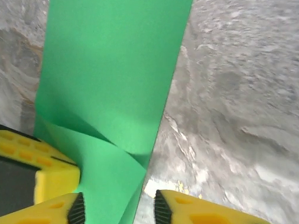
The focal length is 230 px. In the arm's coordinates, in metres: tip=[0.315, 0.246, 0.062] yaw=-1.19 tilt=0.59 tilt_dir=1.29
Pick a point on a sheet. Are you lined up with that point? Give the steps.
Sheet: at (116, 61)
Going straight down, the gripper lands at: (158, 166)
Gap right in the image ≈ -0.026 m
Gap up in the image ≈ 0.064 m
Image right, in the arm's axes = (cos(yaw), sin(yaw)) = (cos(-1.19), sin(-1.19)) = (0.372, -0.928)
Image up, in the arm's axes = (-sin(yaw), cos(yaw)) = (0.928, 0.372)
Move = gap right * image right + gap up * image up = -0.026 * (0.372, -0.928) + 0.064 * (0.928, 0.372) = (0.050, 0.048) m
Goal = tip + move = (0.315, 0.246) + (0.050, 0.048) = (0.365, 0.294) m
Length of the move = sqrt(0.050^2 + 0.048^2) = 0.069 m
Lined up (within 0.02 m)? 0.069 >= 0.02, so no
